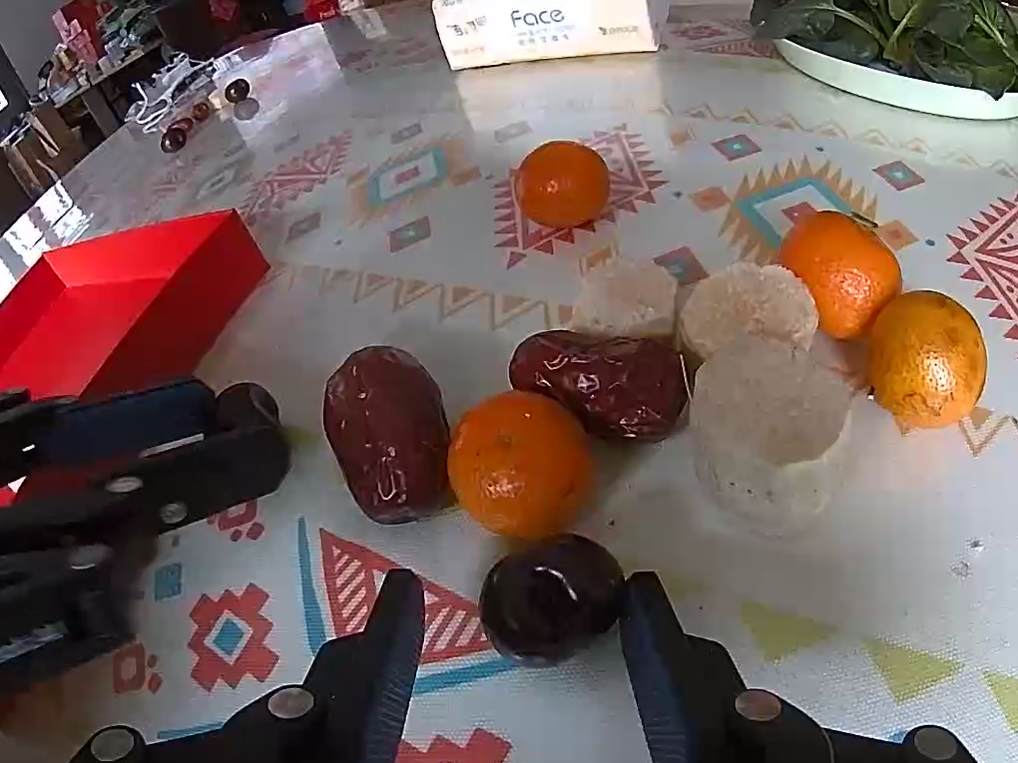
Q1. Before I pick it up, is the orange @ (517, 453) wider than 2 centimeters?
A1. Yes

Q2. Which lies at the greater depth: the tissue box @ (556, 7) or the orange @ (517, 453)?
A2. The tissue box

